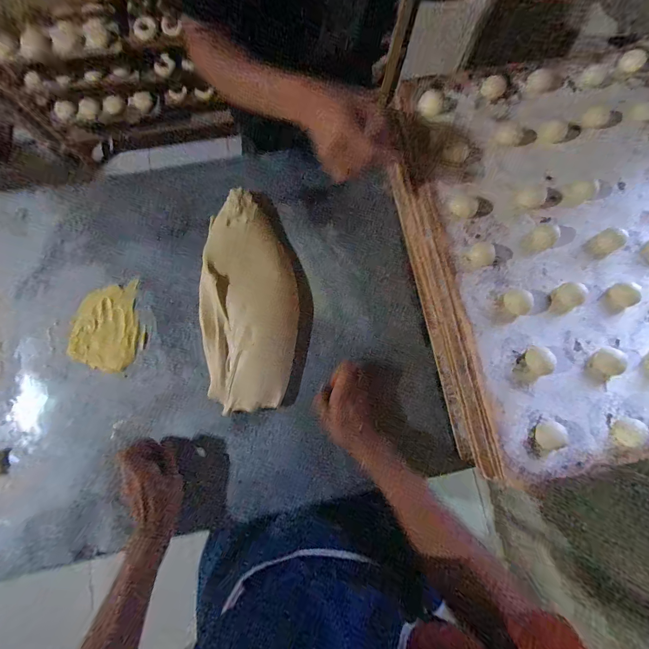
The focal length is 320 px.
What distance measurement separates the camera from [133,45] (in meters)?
1.150

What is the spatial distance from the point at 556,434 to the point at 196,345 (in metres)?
0.528

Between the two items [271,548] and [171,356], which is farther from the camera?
[171,356]

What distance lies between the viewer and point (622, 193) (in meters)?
0.459

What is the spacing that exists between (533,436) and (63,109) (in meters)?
1.852

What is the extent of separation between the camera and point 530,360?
40.5 cm

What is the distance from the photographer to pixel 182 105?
1407 millimetres

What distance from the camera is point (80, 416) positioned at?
0.508 m

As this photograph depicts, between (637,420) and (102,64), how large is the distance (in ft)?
5.880

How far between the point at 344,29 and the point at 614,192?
1.607 feet

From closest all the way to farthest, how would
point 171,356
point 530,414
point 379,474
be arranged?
point 530,414, point 379,474, point 171,356

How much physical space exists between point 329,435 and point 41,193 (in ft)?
2.218

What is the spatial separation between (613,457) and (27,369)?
0.859 meters

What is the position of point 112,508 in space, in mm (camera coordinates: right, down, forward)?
(-323, 280, 489)

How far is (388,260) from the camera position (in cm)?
57.5

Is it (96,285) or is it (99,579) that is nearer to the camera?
(99,579)

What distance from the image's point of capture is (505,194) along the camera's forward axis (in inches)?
17.79

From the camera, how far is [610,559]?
29.73 inches

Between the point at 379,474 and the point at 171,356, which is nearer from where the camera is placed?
the point at 379,474

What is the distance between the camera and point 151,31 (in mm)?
1121

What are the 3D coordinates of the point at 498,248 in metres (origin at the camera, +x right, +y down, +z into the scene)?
(0.244, -0.107, 0.438)

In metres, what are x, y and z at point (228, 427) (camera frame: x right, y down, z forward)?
(-0.151, 0.161, 0.503)

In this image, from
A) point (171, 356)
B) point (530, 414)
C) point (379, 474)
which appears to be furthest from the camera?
point (171, 356)
